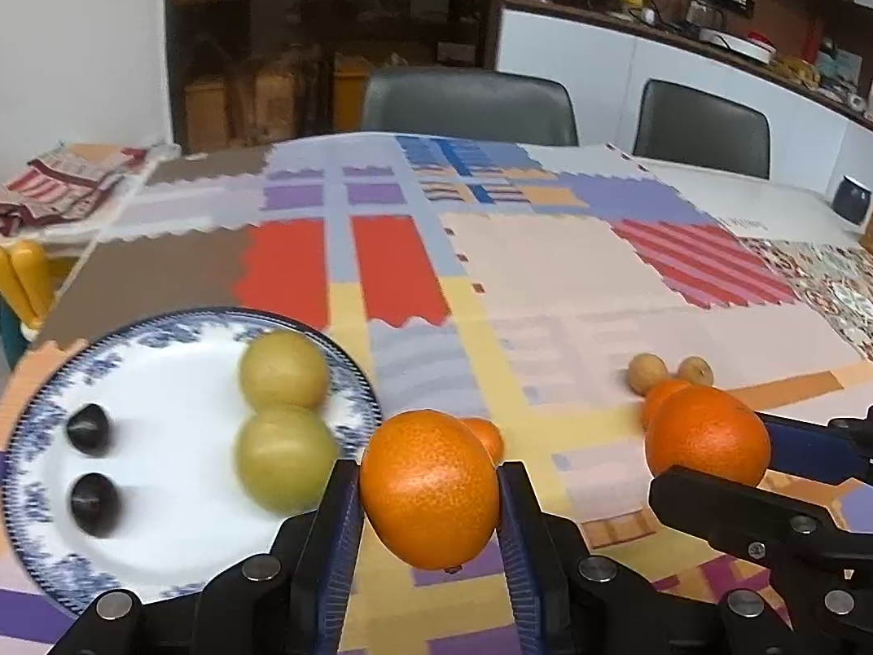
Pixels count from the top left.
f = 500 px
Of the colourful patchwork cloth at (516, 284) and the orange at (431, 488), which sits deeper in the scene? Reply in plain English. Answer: As for the colourful patchwork cloth at (516, 284) and the orange at (431, 488), the farther away is the colourful patchwork cloth.
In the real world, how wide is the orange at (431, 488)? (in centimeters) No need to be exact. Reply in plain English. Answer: The breadth of the orange at (431, 488) is about 3 cm.
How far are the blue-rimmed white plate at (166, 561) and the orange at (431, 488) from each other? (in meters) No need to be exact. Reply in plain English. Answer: Measured point to point, the blue-rimmed white plate at (166, 561) and the orange at (431, 488) are 0.16 m apart.
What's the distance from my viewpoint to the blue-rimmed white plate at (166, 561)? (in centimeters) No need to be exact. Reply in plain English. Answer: Relative to the camera, the blue-rimmed white plate at (166, 561) sits at a depth of 19 cm.
